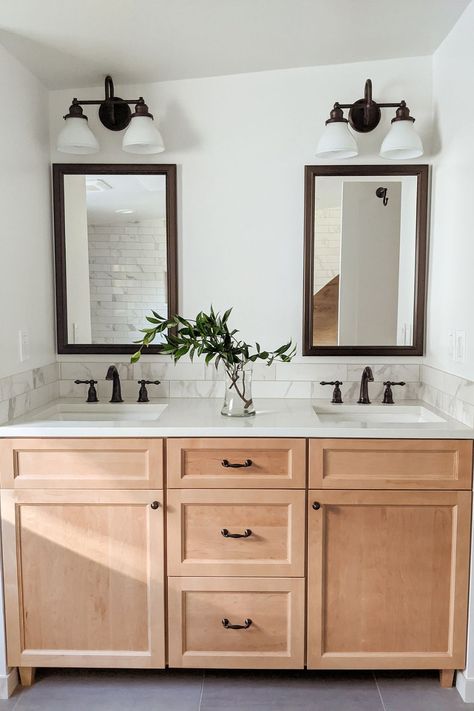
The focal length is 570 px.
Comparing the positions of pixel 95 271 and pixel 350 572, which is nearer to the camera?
pixel 350 572

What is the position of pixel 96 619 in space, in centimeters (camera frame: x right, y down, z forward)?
(-50, 93, 201)

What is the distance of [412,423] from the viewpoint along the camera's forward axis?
2.06m

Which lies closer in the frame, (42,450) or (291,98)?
(42,450)

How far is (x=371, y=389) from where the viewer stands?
8.20 feet

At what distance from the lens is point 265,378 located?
8.23 ft

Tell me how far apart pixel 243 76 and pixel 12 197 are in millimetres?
1088

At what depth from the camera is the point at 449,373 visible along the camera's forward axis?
2156 millimetres

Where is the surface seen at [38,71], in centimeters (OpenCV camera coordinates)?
(-78, -112, 224)

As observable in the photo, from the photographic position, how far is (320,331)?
247cm

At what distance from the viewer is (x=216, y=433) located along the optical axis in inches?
76.1

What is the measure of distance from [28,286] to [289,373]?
3.73 feet

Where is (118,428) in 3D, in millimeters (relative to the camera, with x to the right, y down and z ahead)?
(-403, 248, 1940)

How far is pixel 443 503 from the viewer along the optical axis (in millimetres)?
1940

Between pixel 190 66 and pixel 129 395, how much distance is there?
1.39m

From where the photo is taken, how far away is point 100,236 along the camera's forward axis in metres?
2.44

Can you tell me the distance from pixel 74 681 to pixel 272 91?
244 cm

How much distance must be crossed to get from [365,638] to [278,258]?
151 centimetres

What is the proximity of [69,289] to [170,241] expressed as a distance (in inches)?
19.3

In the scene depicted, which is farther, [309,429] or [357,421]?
[357,421]

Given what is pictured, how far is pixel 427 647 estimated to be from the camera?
6.52 ft
